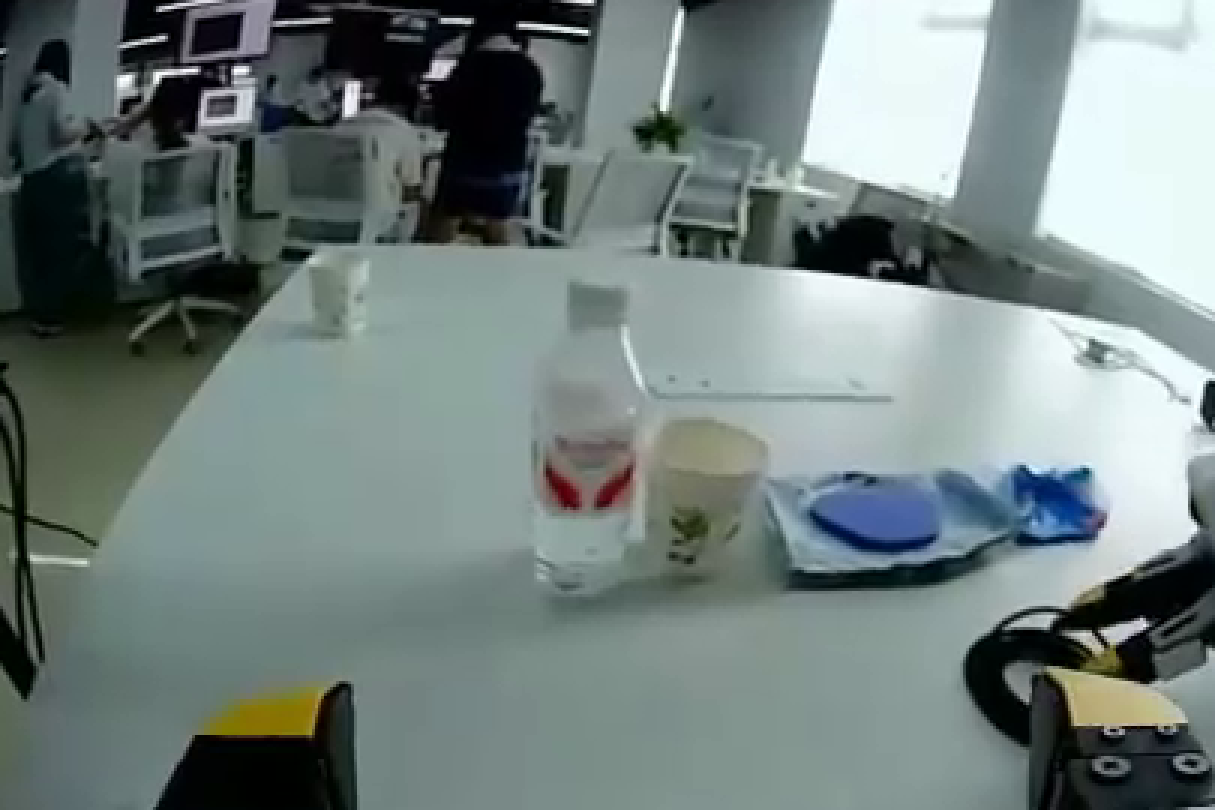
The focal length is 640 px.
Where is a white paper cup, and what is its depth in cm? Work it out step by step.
Pixel: (709, 466)
Endpoints: (671, 570), (720, 425)
Size in pixels = √((720 − 671)² + (570 − 425)²) = 153 px
True size ≈ 9.2 cm
Depth = focal length × true size / size in pixels = 640 × 9.2 / 153 = 38.5 cm
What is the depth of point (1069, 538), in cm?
48.3
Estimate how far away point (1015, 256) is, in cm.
242.8
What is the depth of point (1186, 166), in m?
1.804
